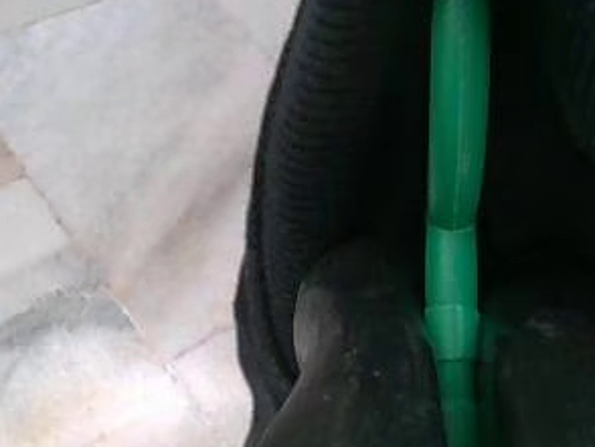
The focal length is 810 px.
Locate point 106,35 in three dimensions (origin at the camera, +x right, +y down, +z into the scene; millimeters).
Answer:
(-238, -234, 1041)

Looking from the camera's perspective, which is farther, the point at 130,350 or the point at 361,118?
the point at 130,350

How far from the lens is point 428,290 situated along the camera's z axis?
0.270ft

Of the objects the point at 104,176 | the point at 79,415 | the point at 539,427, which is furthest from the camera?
the point at 104,176

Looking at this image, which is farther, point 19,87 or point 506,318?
point 19,87

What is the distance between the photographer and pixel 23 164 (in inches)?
38.08

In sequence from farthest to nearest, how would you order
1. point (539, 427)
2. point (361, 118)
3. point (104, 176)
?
point (104, 176), point (361, 118), point (539, 427)

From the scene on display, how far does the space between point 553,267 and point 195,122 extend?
914mm

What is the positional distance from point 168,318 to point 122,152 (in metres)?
0.21

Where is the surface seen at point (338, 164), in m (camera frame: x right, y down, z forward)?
(0.004, -0.006, 0.087)

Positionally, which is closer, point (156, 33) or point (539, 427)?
point (539, 427)

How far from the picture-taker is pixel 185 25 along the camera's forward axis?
1.04 meters

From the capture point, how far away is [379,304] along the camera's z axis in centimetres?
8.1

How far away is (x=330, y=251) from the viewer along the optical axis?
0.10m

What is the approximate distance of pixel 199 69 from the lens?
1.01m

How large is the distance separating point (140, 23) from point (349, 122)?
1.01m

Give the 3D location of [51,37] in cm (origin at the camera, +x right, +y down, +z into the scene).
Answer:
(-30.6, -23.2, 104.5)

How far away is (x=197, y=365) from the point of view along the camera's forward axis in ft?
2.79

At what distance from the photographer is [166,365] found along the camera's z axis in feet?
2.79

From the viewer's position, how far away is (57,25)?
3.453ft

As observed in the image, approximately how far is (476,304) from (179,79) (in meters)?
0.95

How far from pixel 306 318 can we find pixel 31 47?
103.6 centimetres

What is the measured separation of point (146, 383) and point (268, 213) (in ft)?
2.55
